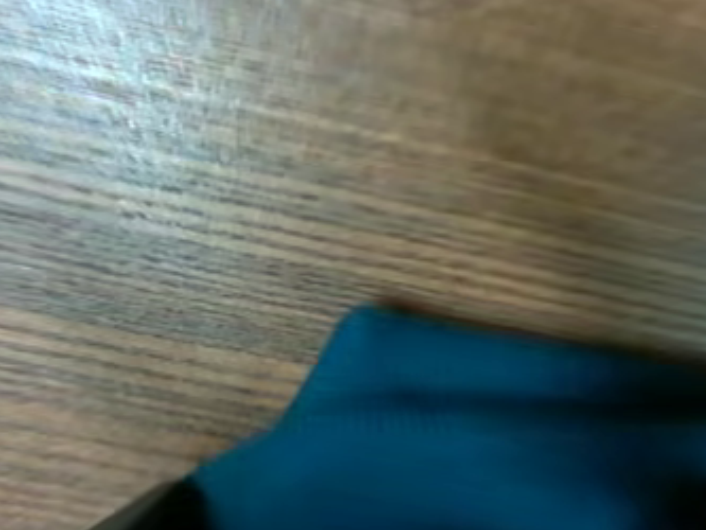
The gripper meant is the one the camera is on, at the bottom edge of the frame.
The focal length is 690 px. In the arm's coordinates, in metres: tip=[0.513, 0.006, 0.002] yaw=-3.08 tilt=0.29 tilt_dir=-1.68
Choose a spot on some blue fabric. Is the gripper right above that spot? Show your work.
Blue fabric: pixel (442, 516)
Spot straight below the gripper: (447, 503)
Error right in the image: about -0.001 m
Error up in the image: about -0.002 m
Image right, in the arm's axes = (cos(yaw), sin(yaw)) = (cos(-3.08), sin(-3.08)) = (-0.998, -0.062)
Image up, in the arm's axes = (-sin(yaw), cos(yaw)) = (0.062, -0.998)
Move = error right * image right + error up * image up = -0.001 * (-0.998, -0.062) + (-0.002) * (0.062, -0.998) = (0.001, 0.002) m
Target = tip + move = (0.513, 0.006) + (0.001, 0.002) = (0.514, 0.008) m
Length of the move = sqrt(0.001^2 + 0.002^2) = 0.002 m
Lined up (within 0.02 m)? 0.002 < 0.02, so yes
